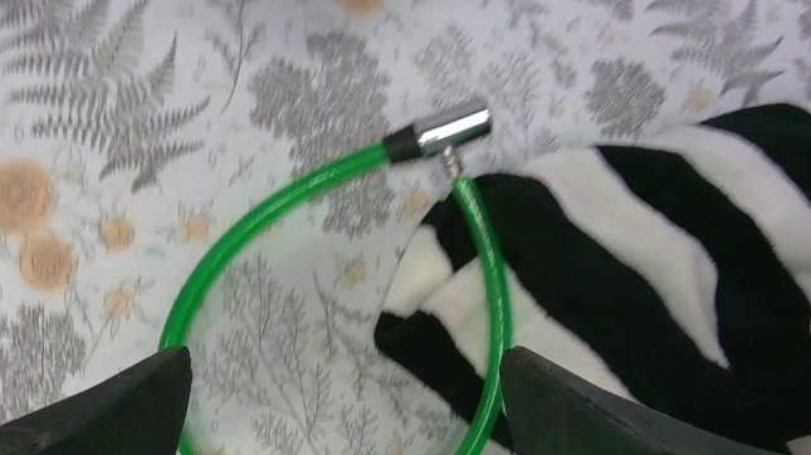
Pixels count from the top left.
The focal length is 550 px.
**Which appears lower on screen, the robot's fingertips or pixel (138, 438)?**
In the photo, pixel (138, 438) appears lower than the robot's fingertips.

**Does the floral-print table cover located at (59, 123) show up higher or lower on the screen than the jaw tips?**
In the photo, the floral-print table cover located at (59, 123) appears higher than the jaw tips.

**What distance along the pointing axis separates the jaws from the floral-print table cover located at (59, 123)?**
The floral-print table cover located at (59, 123): 7.3 in.

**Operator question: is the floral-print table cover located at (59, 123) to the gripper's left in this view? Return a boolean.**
True

